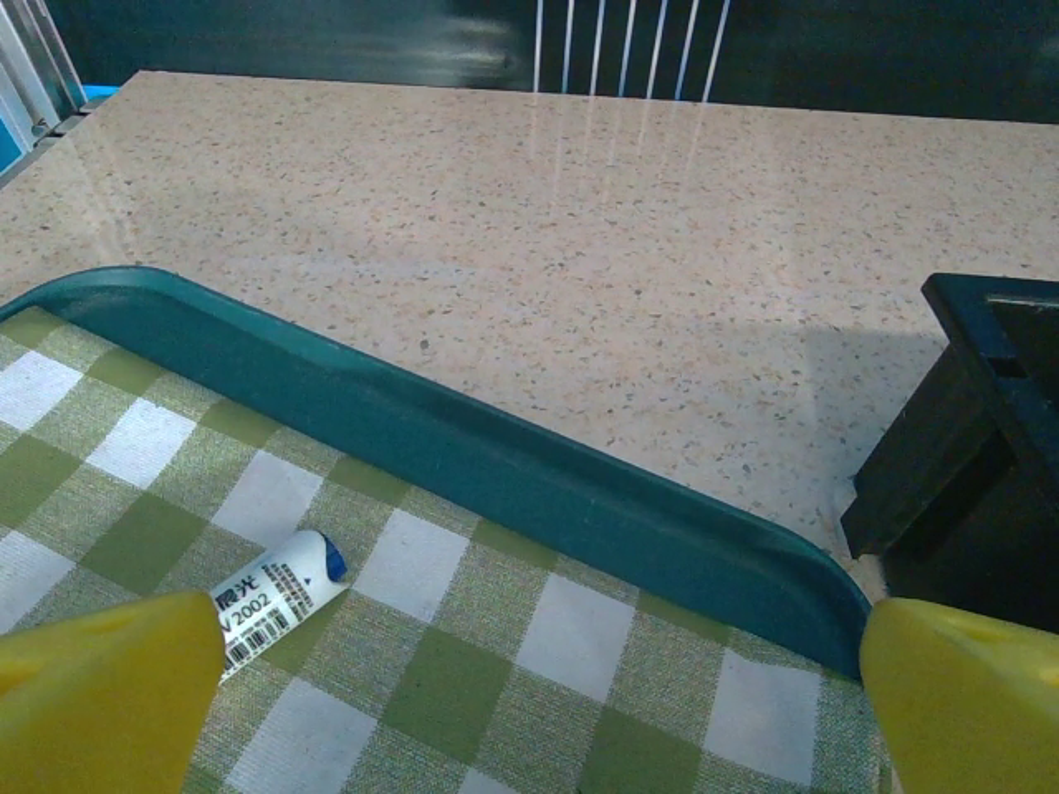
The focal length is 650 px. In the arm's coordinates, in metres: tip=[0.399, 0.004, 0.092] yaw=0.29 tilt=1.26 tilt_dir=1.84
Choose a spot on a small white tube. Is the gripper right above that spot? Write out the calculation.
Small white tube: pixel (283, 601)
Where the gripper would land: (517, 772)
Offset right in the image ≈ -0.058 m
Offset up in the image ≈ 0.031 m
Image right, in the arm's axes = (cos(yaw), sin(yaw)) = (cos(0.29), sin(0.29)) = (0.958, 0.286)
Image up, in the arm's axes = (-sin(yaw), cos(yaw)) = (-0.286, 0.958)
Move = offset right × image right + offset up × image up = -0.058 × (0.958, 0.286) + 0.031 × (-0.286, 0.958) = (-0.064, 0.013) m
New position = tip + move = (0.399, 0.004) + (-0.064, 0.013) = (0.335, 0.017) m
Length of the move = √((-0.064)² + 0.013²) = 0.065 m
Lined up (within 0.02 m)? 0.065 ≥ 0.02, so no
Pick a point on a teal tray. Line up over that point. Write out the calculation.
Teal tray: pixel (498, 472)
Where the gripper would land: (517, 772)
Offset right in the image ≈ -0.008 m
Offset up in the image ≈ 0.085 m
Image right, in the arm's axes = (cos(yaw), sin(yaw)) = (cos(0.29), sin(0.29)) = (0.958, 0.286)
Image up, in the arm's axes = (-sin(yaw), cos(yaw)) = (-0.286, 0.958)
Move = offset right × image right + offset up × image up = -0.008 × (0.958, 0.286) + 0.085 × (-0.286, 0.958) = (-0.032, 0.079) m
New position = tip + move = (0.399, 0.004) + (-0.032, 0.079) = (0.367, 0.083) m
Length of the move = √((-0.032)² + 0.079²) = 0.085 m
Lined up before the move (within 0.02 m)? 0.085 ≥ 0.02, so no
